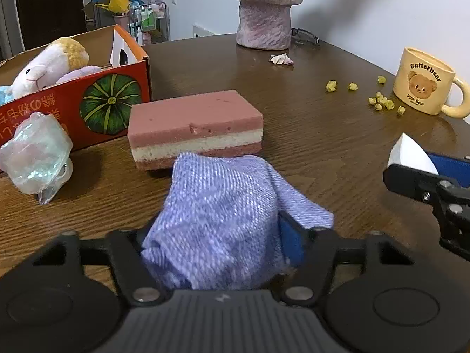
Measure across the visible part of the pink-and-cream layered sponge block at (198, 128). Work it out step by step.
True size ≈ 9.9 cm
Opposite edges: (128, 140), (263, 117)
Size in the image = sqrt((263 - 128)^2 + (140 - 117)^2) = 137 px
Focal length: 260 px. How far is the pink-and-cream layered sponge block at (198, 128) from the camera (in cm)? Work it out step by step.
Depth = focal length * true size / size in the image = 260 * 9.9 / 137 = 18.8 cm
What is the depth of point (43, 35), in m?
3.349
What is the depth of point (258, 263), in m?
0.104
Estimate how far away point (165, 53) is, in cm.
44.7
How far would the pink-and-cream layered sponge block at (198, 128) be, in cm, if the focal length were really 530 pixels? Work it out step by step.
Depth = focal length * true size / size in the image = 530 * 9.9 / 137 = 38.3 cm
